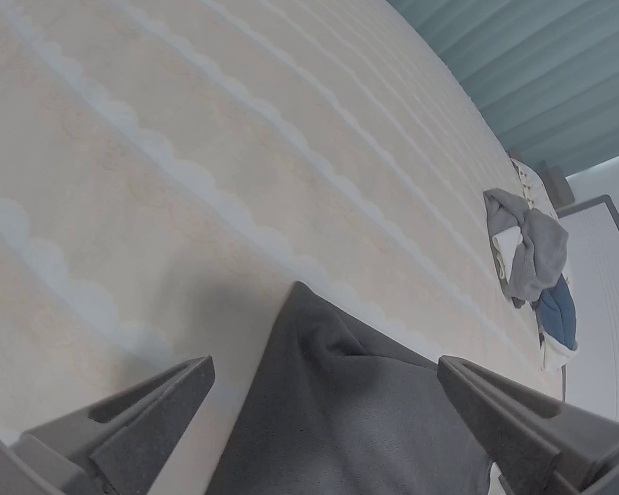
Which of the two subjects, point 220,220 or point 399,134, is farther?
point 399,134

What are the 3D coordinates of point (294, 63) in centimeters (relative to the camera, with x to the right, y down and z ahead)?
(-1.6, -17.4, 19.7)

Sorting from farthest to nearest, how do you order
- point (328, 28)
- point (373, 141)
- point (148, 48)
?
point (328, 28)
point (373, 141)
point (148, 48)

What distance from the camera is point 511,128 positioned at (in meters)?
1.067

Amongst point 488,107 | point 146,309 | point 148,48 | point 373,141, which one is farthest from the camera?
point 488,107

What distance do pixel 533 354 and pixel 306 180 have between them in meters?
0.646

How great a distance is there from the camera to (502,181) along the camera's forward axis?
1.955 ft

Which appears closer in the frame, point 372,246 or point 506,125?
point 372,246

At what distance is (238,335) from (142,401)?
0.202ft

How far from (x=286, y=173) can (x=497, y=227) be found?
0.401 meters

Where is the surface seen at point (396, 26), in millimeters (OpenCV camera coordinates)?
(243, -642, 525)

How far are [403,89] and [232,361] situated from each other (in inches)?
16.68

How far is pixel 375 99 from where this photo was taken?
262 millimetres

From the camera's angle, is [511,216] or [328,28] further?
[511,216]

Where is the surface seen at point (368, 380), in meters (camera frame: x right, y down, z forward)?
(0.035, 0.081, 0.135)

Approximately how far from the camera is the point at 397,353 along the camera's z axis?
15.9cm

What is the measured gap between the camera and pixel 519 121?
3.307 feet

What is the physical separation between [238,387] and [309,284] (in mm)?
69

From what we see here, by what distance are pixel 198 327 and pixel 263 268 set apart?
1.79 inches

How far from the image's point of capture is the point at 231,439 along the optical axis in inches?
3.76

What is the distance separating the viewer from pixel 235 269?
0.124m

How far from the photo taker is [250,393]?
0.108 meters

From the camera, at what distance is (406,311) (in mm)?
186
